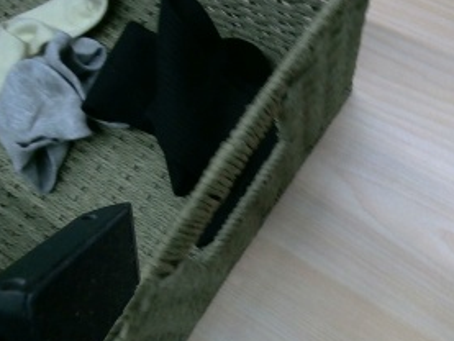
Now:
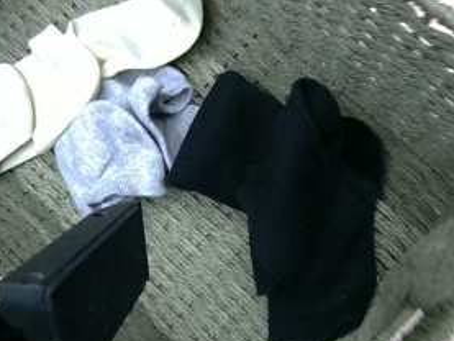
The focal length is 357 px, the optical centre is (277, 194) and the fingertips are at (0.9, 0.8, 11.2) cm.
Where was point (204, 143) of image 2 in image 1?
[110, 75]
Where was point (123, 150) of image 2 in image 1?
[49, 104]
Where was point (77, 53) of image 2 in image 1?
[6, 41]
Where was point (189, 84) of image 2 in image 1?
[103, 48]
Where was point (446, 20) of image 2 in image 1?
out of view
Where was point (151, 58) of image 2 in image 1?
[68, 32]
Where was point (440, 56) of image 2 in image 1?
out of view
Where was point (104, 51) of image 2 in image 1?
[27, 36]
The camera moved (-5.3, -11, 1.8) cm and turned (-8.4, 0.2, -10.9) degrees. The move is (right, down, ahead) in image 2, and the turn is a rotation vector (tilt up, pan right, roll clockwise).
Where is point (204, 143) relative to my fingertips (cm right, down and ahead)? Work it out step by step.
Same point in image 1: (110, 75)
Lens distortion: small
With the camera's turn undone = (110, 75) rotated by (8.4, -0.2, 10.9) degrees = (129, -19)
Parallax in y = -19 - 143 = -162 px
Pixels from centre = -19 - 194 = -213 px
Depth = (focal length * move down - pixels from centre * move ahead) / parallax = (357 * (-11) - (-213) * 1.8) / (-162) = (-3927 - (-383.4)) / (-162) = -3543.6 / (-162) = 21.9 cm
Right of the camera = (x - centre x) * depth / focal length = (204 - 277) * 21.9 / 357 = -4.5 cm
Down from the camera = (y - centre y) * depth / focal length = (143 - 194) * 21.9 / 357 = -3.1 cm
Offset = (right, down, depth) - fingertips = (-4.5, -3.1, 21.9) - (0.9, 0.8, 11.2) = (-5.4, -3.9, 10.7) cm
If I closed now, would that point be between the fingertips? no
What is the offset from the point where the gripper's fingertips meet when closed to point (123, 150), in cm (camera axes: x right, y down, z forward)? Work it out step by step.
Same point in image 1: (49, 104)
Lens distortion: small
With the camera's turn undone = (49, 104) rotated by (8.4, -0.2, 10.9) degrees = (61, 0)
Parallax in y = 0 - 150 = -150 px
Pixels from centre = 0 - 194 = -194 px
Depth = (focal length * move down - pixels from centre * move ahead) / parallax = (357 * (-11) - (-194) * 1.8) / (-150) = (-3927 - (-349.2)) / (-150) = -3577.8 / (-150) = 23.9 cm
Right of the camera = (x - centre x) * depth / focal length = (123 - 277) * 23.9 / 357 = -10.3 cm
Down from the camera = (y - centre y) * depth / focal length = (150 - 194) * 23.9 / 357 = -2.9 cm
Offset = (right, down, depth) - fingertips = (-10.3, -2.9, 23.9) - (0.9, 0.8, 11.2) = (-11.2, -3.7, 12.7) cm
If I closed now, would that point be between the fingertips? no
